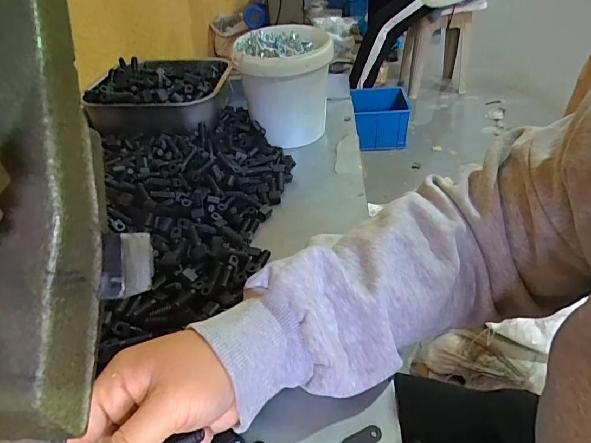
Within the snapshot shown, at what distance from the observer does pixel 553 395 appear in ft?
0.85

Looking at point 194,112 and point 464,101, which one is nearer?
point 194,112

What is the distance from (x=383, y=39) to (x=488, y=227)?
7.478ft

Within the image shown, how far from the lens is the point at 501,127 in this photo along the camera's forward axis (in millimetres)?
2147

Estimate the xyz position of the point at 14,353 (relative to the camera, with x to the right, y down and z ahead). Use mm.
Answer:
(-79, 37, 114)

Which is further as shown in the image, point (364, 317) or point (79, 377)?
point (364, 317)

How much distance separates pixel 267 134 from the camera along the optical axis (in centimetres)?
54.7

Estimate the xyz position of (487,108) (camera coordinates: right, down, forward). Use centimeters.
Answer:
(109.0, -64.3, 230.0)

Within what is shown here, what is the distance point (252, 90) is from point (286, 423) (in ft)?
1.24

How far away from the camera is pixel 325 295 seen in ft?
0.88

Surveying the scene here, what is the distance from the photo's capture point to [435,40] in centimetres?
245.3

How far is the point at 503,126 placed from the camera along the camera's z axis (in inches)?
84.63

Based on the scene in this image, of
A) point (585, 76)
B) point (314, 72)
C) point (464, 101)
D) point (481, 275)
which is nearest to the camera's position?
point (481, 275)

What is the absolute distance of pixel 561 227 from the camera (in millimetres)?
251

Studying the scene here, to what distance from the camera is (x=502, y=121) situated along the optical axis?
2.18 meters

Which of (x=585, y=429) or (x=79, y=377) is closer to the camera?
(x=79, y=377)

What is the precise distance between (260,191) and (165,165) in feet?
0.35

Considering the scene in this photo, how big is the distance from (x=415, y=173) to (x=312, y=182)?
1532mm

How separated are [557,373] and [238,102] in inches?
20.88

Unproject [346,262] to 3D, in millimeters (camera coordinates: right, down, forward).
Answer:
(36, 29, 286)

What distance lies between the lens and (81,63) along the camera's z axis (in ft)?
5.45

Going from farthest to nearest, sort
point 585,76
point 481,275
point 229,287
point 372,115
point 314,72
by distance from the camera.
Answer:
point 372,115, point 585,76, point 314,72, point 229,287, point 481,275

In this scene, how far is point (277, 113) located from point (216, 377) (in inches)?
14.70
